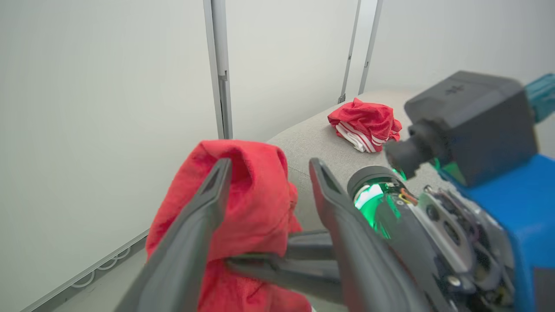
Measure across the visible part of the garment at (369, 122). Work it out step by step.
Physical size ≈ 13.3 cm
Endpoints: (344, 138), (392, 109)
Apparent size = √((392 - 344)² + (138 - 109)²) = 56 px
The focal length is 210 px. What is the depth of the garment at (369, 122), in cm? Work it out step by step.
Depth = focal length · physical size / apparent size = 210 · 13.3 / 56 = 49.9 cm
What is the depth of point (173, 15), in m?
0.521
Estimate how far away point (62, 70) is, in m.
0.392
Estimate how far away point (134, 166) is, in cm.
56.5
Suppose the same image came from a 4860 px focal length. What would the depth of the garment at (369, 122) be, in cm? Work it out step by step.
Depth = focal length · physical size / apparent size = 4860 · 13.3 / 56 = 1154.2 cm
